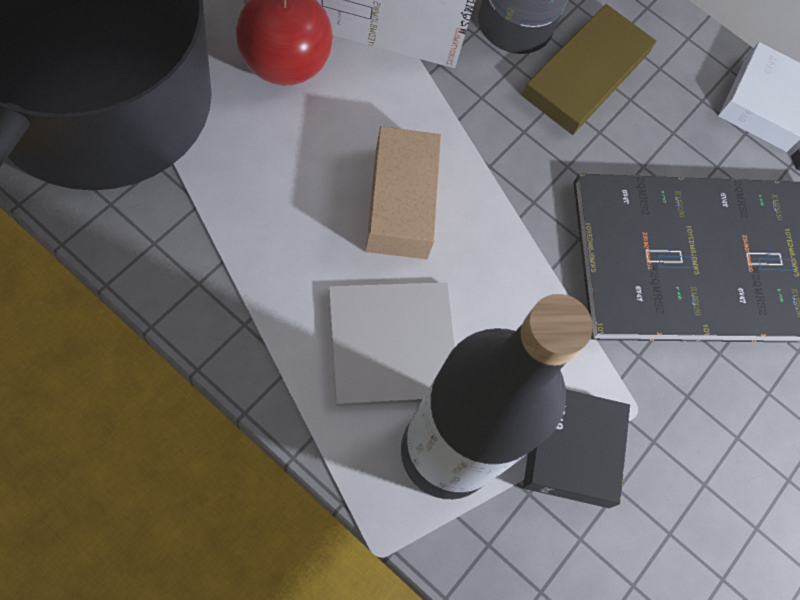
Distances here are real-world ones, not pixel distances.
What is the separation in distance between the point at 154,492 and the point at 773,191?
1.05 metres

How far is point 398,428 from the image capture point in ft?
2.22

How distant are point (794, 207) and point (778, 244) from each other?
44mm

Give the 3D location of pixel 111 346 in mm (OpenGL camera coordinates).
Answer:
(-497, -80, -1473)

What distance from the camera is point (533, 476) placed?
65.1 cm

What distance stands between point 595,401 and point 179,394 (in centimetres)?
94.6

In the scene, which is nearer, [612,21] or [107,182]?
[107,182]

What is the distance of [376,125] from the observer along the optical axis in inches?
30.55

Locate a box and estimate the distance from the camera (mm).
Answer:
(588, 69), 804 mm

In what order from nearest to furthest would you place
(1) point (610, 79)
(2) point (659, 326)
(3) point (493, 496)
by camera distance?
(3) point (493, 496)
(2) point (659, 326)
(1) point (610, 79)

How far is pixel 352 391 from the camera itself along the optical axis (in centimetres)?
67.5

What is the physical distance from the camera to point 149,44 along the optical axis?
0.77 m

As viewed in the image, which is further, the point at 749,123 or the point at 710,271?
the point at 749,123

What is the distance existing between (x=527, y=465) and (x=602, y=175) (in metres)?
0.27

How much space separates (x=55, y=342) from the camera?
1.46 metres

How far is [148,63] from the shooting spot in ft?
2.51

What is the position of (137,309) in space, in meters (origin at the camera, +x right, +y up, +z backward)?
(-0.211, -0.008, -0.688)

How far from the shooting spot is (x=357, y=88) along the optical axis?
78.8cm
